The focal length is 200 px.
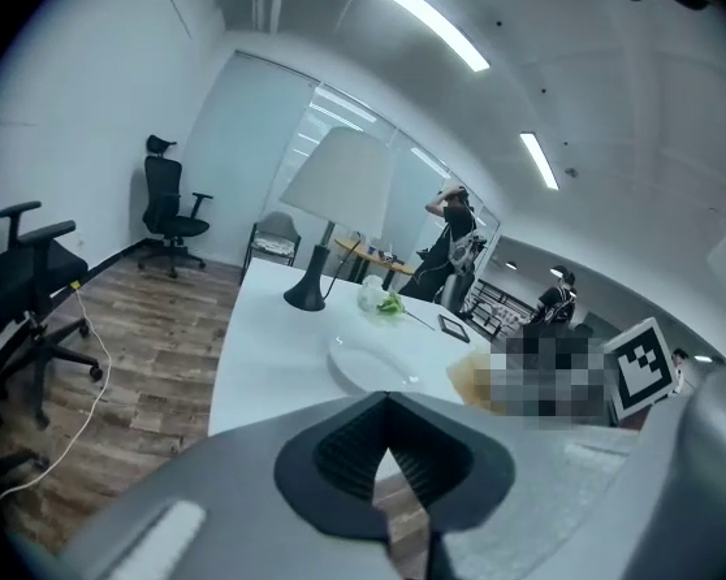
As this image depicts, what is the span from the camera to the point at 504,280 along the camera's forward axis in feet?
10.528

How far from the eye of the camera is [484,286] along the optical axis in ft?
10.789

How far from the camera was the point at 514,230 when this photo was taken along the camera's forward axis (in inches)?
109.48

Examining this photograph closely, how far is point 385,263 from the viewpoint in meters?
1.711

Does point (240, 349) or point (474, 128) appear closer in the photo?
point (240, 349)

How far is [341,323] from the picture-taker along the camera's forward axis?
0.419m

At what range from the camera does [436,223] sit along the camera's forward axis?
9.198ft

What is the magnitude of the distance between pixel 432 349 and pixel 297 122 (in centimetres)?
244.1

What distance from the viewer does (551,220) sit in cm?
219.0

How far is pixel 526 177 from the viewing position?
2118 mm

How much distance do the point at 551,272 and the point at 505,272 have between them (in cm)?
87.3

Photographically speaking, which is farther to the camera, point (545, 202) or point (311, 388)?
point (545, 202)

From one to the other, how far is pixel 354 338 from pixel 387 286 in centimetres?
173.4

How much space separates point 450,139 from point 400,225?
1.458m

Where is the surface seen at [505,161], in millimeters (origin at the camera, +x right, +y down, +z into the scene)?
(2080, -1953, 2219)

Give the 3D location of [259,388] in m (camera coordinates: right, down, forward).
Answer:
(-0.119, 0.110, 0.197)

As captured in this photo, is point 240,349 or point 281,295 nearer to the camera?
point 240,349

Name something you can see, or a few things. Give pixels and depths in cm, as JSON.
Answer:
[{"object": "plate", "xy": [371, 362], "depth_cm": 32.0}]
